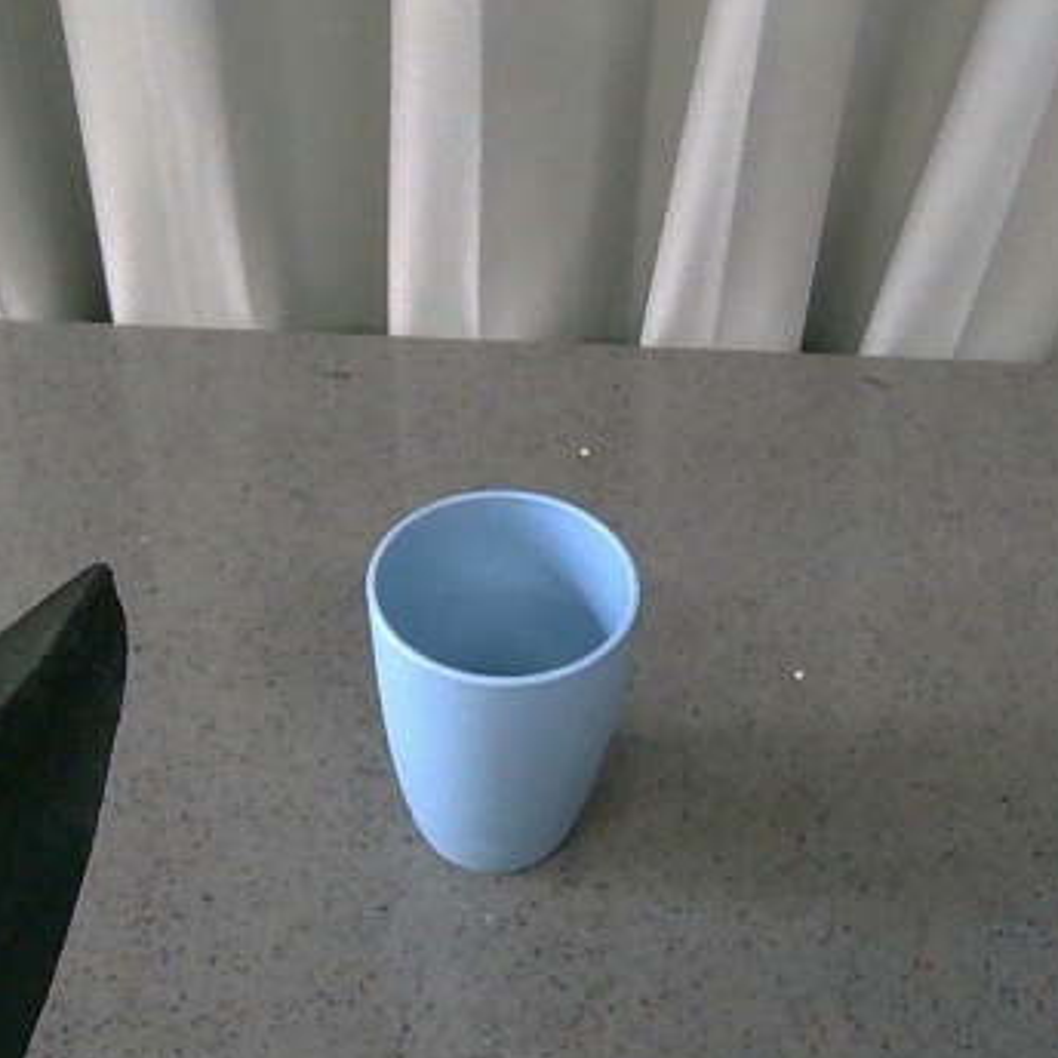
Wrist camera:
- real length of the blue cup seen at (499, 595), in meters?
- 0.118 m
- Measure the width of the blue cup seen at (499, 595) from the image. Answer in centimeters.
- 6.8 cm
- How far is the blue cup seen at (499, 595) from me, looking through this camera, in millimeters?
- 400 mm
